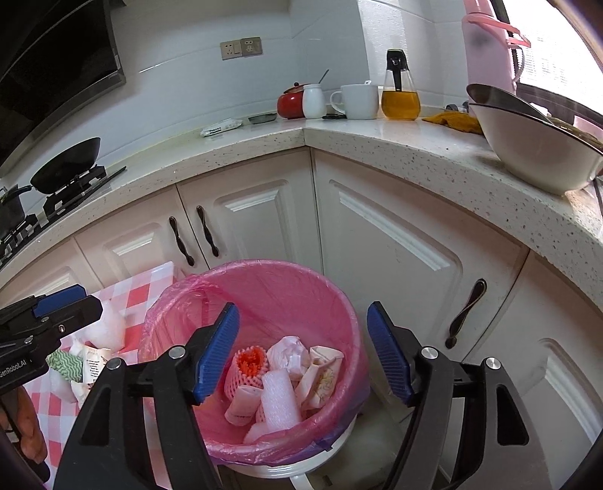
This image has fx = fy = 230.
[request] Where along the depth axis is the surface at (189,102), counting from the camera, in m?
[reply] 0.73 m.
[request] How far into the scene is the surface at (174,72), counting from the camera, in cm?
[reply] 63 cm.
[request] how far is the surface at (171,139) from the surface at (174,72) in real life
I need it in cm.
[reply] 30 cm.
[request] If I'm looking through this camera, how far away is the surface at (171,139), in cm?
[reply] 77 cm.
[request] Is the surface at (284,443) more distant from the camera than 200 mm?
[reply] No.
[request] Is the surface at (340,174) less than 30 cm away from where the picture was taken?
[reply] No.
